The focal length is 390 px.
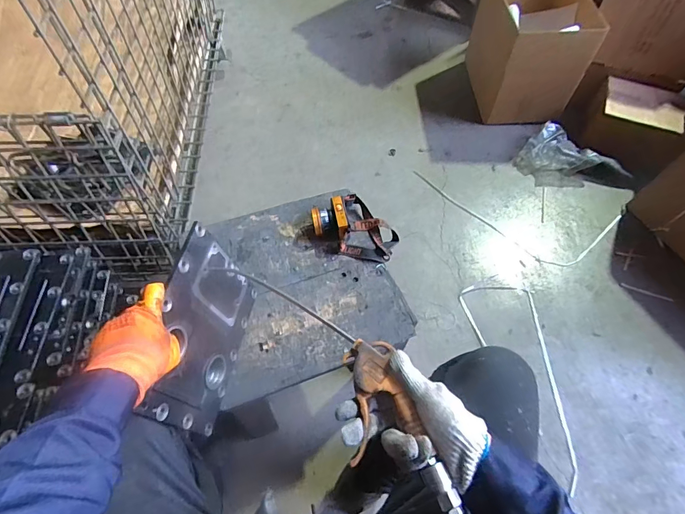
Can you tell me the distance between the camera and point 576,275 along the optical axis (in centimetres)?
102.2

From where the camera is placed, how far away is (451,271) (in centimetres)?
106.3

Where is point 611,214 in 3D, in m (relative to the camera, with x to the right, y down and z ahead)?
(0.767, -0.120, 1.110)

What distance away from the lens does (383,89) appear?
1422 mm

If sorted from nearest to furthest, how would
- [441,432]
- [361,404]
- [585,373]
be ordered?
[441,432]
[361,404]
[585,373]

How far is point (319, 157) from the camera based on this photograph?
1271 mm

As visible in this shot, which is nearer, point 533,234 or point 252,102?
point 533,234

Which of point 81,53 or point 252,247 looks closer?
point 81,53

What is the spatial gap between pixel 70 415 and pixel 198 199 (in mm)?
918

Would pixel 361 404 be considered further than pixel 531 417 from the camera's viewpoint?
No

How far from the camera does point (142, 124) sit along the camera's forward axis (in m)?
0.79

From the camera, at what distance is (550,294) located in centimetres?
100.4

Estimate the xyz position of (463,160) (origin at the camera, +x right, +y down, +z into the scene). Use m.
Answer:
(0.391, -0.314, 1.264)

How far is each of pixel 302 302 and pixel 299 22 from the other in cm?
142.4

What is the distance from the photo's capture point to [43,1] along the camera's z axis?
51.6 centimetres

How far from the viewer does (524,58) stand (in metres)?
1.18

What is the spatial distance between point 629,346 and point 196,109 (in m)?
1.28

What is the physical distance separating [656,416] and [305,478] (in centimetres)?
75.0

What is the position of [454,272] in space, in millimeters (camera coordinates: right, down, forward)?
(305, 44, 1061)

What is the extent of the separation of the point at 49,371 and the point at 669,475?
44.59 inches

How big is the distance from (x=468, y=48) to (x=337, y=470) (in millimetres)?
1481

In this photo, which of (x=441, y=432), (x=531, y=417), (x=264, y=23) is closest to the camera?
(x=441, y=432)

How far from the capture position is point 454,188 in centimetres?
121.0
